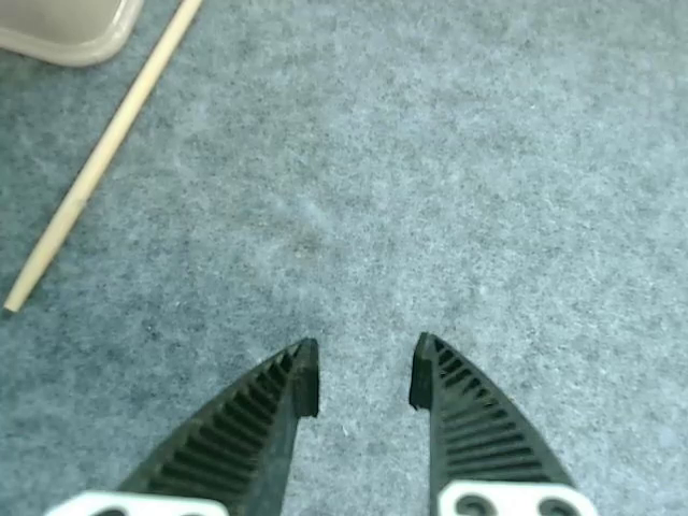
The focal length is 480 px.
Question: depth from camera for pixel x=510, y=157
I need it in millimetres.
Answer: I'd estimate 195mm.

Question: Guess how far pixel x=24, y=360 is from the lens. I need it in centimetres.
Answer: 14.1cm or so.

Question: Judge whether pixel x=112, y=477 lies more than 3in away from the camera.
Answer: Yes

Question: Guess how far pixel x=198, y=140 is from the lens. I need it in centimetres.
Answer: Pixel x=198, y=140 sits about 17.1cm away.

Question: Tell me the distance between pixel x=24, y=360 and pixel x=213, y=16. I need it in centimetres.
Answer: Somewhere around 13.7cm.

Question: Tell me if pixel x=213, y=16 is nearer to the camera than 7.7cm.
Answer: No

